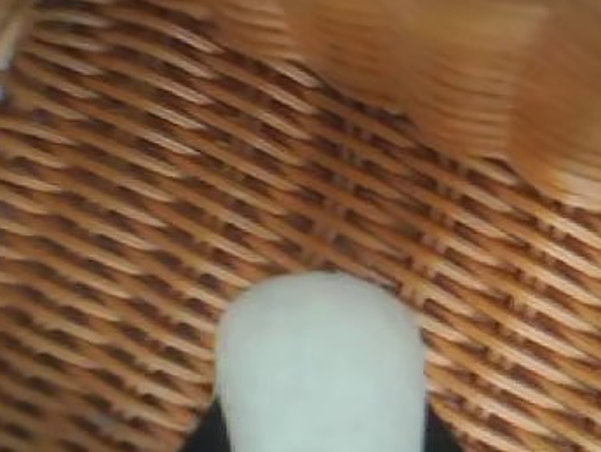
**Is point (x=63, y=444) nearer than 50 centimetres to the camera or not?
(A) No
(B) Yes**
(B) Yes

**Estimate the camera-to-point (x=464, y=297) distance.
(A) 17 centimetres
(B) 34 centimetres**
(A) 17 centimetres

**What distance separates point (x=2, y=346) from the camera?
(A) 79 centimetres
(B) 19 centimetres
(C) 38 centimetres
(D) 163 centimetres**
(B) 19 centimetres

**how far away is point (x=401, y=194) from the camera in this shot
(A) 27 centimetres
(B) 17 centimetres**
(B) 17 centimetres

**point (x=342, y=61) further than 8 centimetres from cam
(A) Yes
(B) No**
(A) Yes

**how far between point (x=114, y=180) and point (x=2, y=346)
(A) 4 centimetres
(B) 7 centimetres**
(A) 4 centimetres

